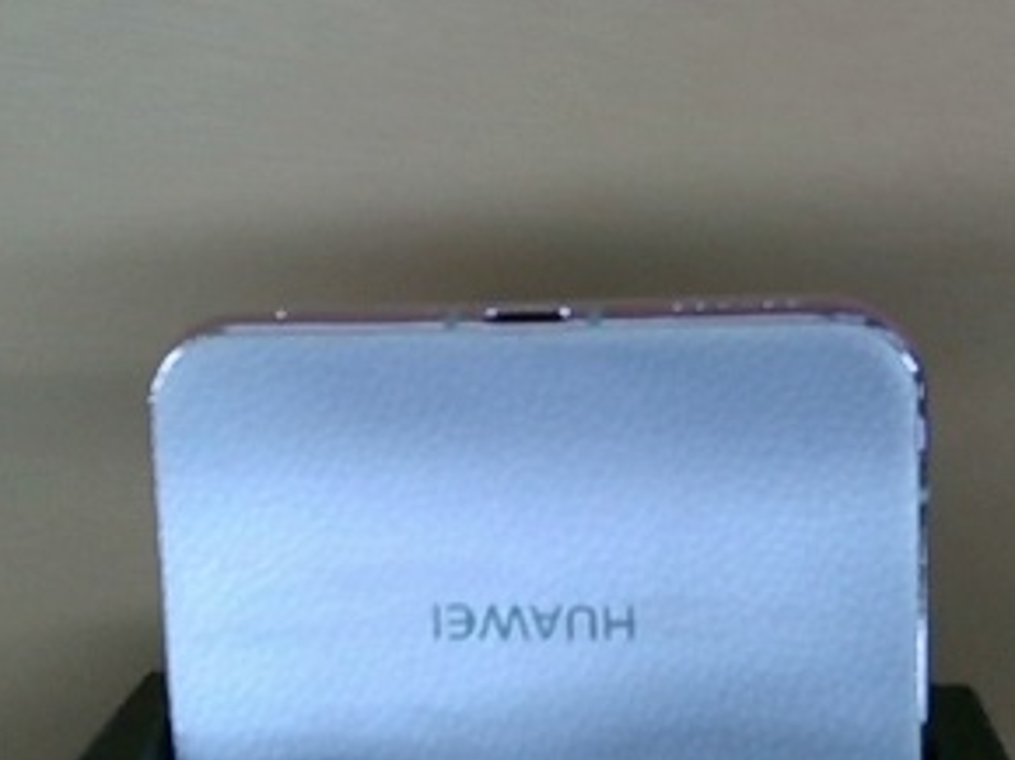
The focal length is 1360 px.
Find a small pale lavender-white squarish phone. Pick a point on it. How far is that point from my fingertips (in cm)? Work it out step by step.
Where the fingertips would meet: at (559, 728), depth ≈ 16.4 cm
Small pale lavender-white squarish phone: at (551, 635), depth ≈ 12.7 cm
Forward = object depth − fingertip depth = 12.7 − 16.4 = -3.7 cm
Right of the fingertips ≈ 0.2 cm
Down from the fingertips ≈ -2.3 cm
Straight-line distance = √(forward² + right² + down²) = √((-3.7)² + 0.2² + (-2.3)²) = 4.4 cm
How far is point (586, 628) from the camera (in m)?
0.13
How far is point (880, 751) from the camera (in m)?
0.13
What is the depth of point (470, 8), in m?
0.22
